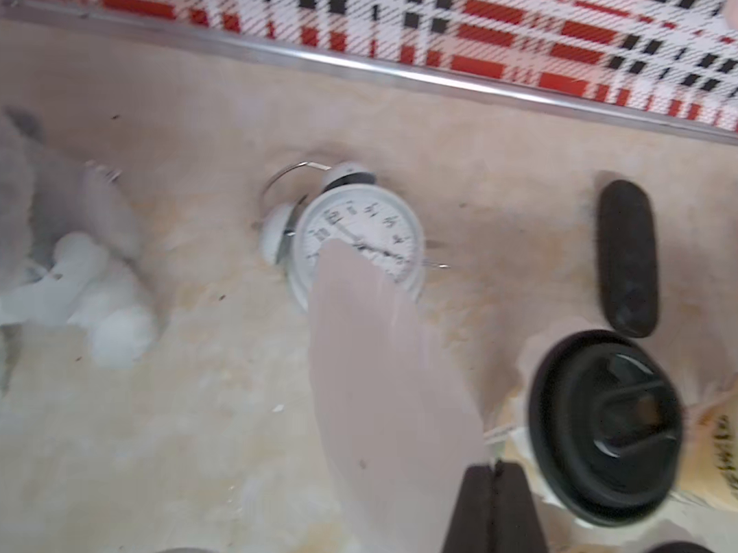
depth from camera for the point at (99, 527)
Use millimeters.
Close to 370 millimeters.
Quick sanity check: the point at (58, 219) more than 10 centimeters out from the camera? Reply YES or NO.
YES
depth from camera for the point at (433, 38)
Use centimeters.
I'd estimate 51.8 centimeters.
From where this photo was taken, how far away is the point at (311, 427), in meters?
Maybe 0.389 meters.
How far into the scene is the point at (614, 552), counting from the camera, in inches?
The point at (614, 552) sits about 9.0 inches away.
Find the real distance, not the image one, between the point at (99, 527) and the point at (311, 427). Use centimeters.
13.4 centimeters or so.
